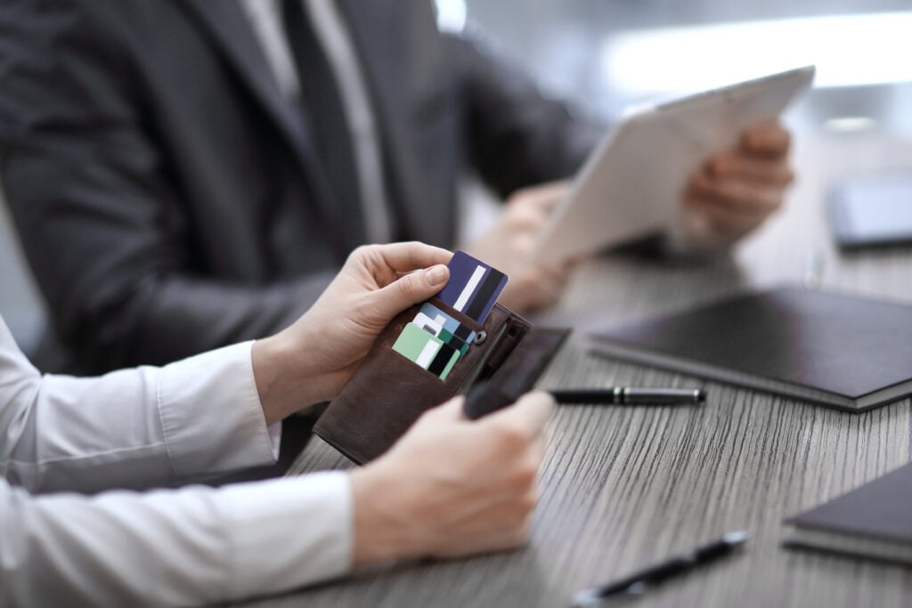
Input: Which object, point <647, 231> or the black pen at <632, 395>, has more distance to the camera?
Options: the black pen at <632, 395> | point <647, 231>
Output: point <647, 231>
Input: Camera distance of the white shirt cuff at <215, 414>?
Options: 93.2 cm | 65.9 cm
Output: 93.2 cm
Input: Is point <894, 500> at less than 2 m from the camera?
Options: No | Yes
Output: Yes
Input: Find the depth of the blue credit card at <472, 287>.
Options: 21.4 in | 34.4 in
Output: 34.4 in
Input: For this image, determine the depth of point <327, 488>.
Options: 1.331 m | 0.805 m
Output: 0.805 m
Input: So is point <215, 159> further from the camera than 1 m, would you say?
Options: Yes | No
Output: Yes
